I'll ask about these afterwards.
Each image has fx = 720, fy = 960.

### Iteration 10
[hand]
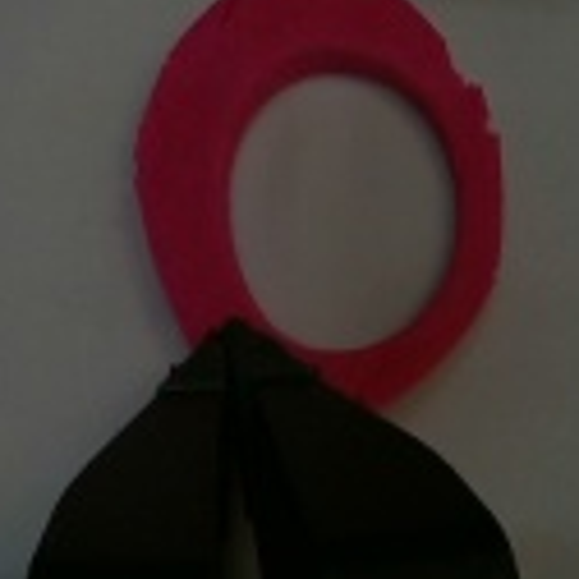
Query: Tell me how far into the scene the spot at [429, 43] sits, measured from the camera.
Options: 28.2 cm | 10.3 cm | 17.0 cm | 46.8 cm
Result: 17.0 cm
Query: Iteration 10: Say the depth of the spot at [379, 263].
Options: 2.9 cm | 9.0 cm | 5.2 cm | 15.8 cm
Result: 15.8 cm

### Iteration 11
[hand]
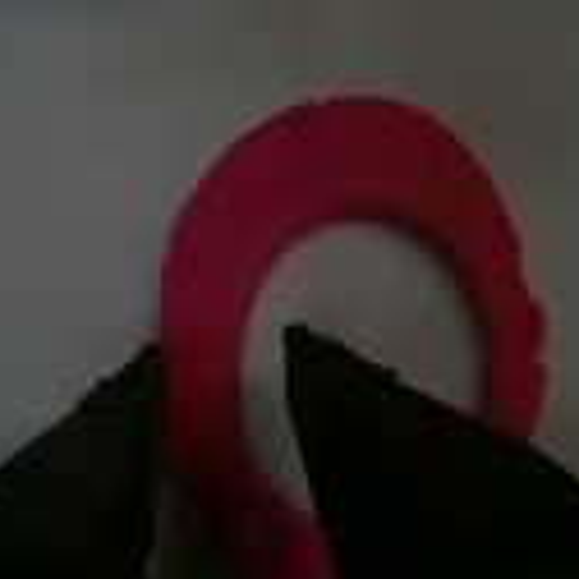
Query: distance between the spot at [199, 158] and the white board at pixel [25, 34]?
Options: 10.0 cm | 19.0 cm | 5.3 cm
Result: 5.3 cm

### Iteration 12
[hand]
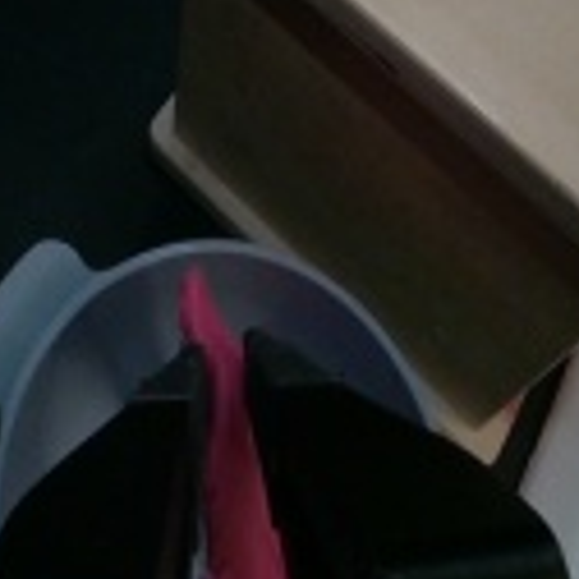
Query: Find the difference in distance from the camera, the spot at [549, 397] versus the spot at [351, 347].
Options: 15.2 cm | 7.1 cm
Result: 7.1 cm
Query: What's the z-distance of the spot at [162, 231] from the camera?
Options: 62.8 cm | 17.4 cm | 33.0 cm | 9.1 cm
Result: 33.0 cm
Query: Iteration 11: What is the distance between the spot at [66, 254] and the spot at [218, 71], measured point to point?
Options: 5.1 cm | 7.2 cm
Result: 5.1 cm
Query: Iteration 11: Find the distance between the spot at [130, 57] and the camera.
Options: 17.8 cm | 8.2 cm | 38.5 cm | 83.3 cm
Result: 17.8 cm
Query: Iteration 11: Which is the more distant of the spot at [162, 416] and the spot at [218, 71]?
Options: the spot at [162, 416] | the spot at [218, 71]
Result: the spot at [218, 71]
